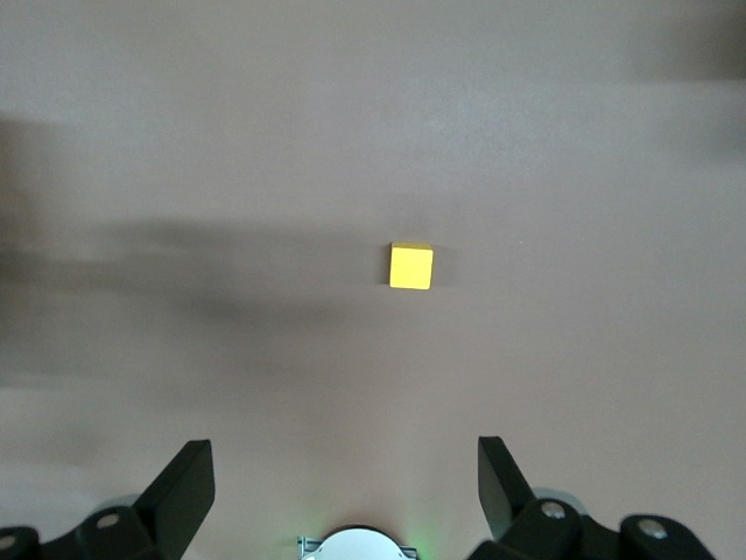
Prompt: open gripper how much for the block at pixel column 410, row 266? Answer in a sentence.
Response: The span of the block at pixel column 410, row 266 from edge to edge is 5.3 centimetres.

